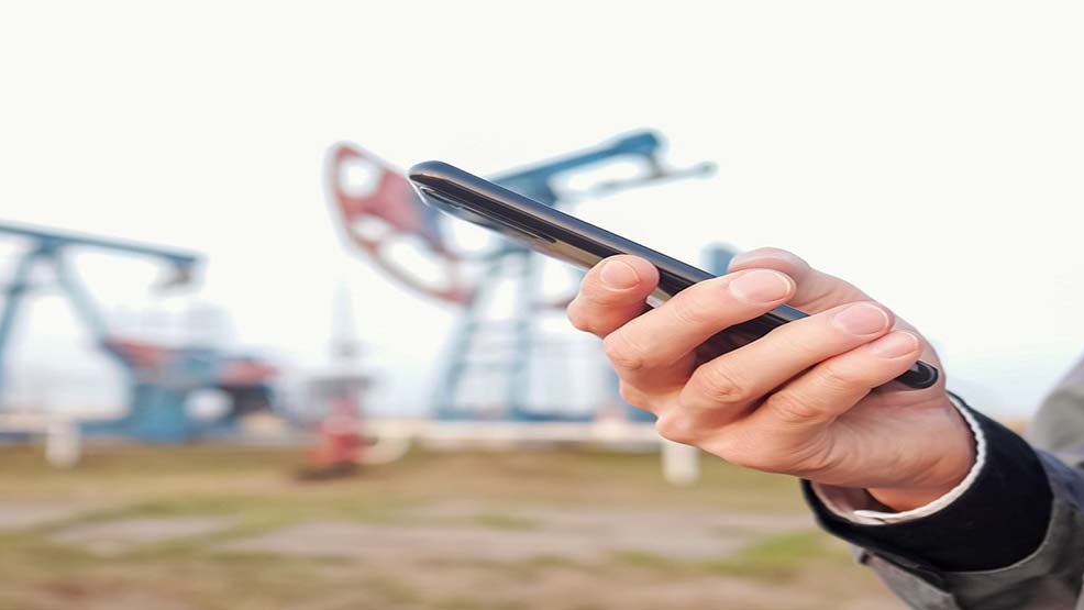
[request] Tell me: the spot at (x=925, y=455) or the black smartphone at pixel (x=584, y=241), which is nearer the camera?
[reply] the black smartphone at pixel (x=584, y=241)
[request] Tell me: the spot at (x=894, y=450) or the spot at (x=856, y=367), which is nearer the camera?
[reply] the spot at (x=856, y=367)
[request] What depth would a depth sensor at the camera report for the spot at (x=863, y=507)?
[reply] approx. 42.4 cm
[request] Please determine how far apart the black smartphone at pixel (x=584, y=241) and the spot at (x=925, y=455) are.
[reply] approx. 15.1 cm
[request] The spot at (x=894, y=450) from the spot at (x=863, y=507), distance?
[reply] approx. 5.0 cm
